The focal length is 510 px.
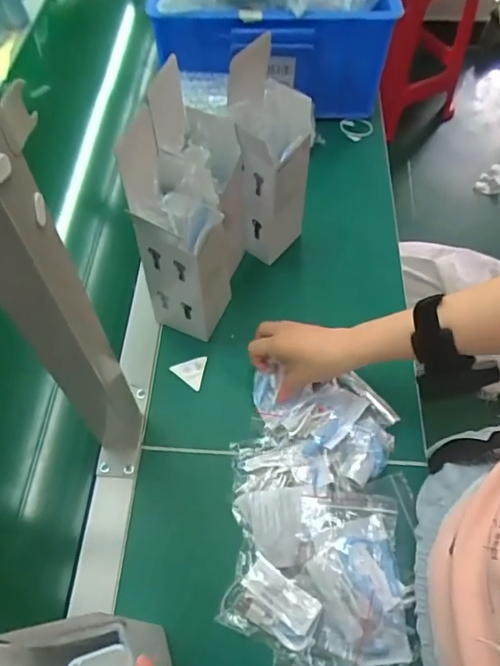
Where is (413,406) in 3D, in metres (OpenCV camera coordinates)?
(0.186, 0.083, 0.582)

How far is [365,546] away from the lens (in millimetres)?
470

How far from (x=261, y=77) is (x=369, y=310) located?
362 millimetres

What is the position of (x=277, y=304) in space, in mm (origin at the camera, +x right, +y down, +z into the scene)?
(40, -41, 749)

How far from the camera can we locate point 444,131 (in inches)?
76.44

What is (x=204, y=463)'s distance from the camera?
0.535m

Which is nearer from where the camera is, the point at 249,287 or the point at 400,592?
the point at 400,592

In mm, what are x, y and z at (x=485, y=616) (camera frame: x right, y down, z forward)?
(132, 159, 287)

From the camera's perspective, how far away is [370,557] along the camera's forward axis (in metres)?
0.465

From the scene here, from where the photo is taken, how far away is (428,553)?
390 millimetres

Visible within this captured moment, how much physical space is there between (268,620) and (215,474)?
14.7cm

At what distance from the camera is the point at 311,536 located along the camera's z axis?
47.4 cm

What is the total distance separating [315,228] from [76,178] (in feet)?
2.686

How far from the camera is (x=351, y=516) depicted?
0.480 m

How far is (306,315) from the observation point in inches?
30.31

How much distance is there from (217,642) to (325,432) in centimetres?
22.2

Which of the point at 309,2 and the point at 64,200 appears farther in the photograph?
the point at 64,200

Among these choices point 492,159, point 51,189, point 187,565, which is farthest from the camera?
point 492,159

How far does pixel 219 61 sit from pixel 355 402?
1.659 ft

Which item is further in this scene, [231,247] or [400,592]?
[231,247]

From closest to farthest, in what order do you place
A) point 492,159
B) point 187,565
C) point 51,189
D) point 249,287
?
point 187,565, point 249,287, point 51,189, point 492,159

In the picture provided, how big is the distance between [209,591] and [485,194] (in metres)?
1.777

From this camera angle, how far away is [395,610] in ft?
1.467
